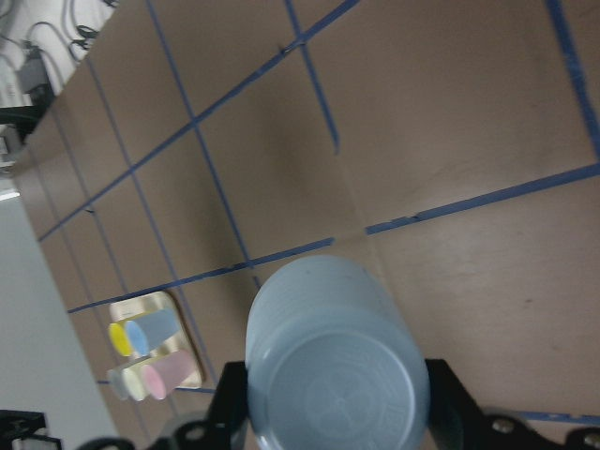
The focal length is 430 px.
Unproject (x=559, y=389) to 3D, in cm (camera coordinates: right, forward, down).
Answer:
(25.4, 43.2, 16.8)

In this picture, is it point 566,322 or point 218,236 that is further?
point 218,236

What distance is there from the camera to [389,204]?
49.5 cm

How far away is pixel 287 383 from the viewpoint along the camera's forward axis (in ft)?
0.44

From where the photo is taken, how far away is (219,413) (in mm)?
119

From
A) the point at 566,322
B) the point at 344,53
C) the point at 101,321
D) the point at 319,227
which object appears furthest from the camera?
the point at 101,321

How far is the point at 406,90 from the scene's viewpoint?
44.1 cm

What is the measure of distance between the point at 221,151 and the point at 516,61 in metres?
0.42

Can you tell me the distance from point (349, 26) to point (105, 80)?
549 mm

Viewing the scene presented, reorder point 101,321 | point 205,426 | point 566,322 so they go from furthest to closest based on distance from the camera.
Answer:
point 101,321 → point 566,322 → point 205,426

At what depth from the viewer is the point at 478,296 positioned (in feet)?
1.50

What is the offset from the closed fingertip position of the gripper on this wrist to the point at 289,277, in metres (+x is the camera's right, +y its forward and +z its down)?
(-0.017, 0.010, -0.038)

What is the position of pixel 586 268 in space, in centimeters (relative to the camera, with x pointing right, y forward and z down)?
(25.0, 38.4, 4.1)

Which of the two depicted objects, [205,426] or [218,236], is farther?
[218,236]

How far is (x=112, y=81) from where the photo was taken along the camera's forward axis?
0.79 metres

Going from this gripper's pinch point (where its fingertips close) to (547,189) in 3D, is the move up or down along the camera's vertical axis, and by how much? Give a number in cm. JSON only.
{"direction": "up", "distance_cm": 8.9}

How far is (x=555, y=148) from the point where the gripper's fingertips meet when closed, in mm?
319

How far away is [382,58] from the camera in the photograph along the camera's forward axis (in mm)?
448

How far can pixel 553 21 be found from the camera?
345 mm

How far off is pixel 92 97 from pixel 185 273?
39.7cm

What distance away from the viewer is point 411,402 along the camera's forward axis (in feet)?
0.43

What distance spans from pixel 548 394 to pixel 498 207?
0.658ft

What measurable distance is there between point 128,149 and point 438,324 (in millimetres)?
643

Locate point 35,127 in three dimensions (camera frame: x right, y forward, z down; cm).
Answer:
(-69.9, 111.6, -24.4)

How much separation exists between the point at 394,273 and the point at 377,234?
0.05 m

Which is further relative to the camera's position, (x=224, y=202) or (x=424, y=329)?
(x=224, y=202)

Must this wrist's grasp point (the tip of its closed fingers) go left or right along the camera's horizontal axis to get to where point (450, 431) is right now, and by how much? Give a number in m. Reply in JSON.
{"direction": "right", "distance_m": 0.031}
